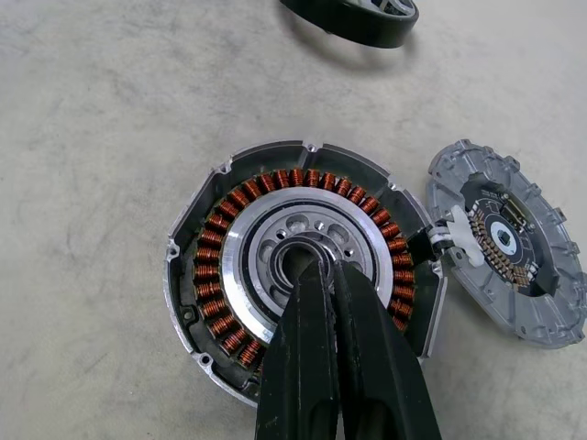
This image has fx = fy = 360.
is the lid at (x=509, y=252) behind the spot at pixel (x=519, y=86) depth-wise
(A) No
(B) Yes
(A)
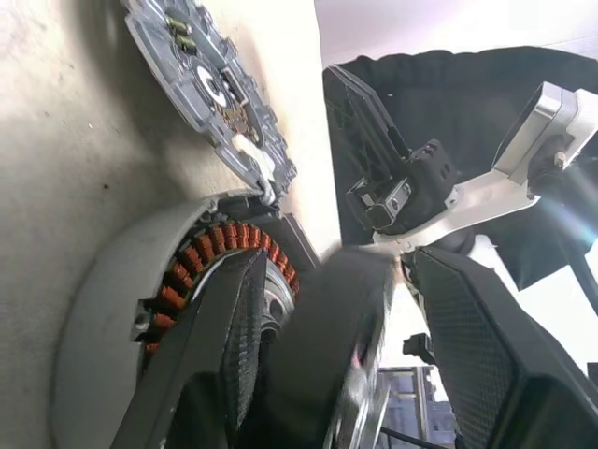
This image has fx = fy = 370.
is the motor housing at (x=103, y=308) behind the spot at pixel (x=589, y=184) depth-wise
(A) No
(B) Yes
(A)
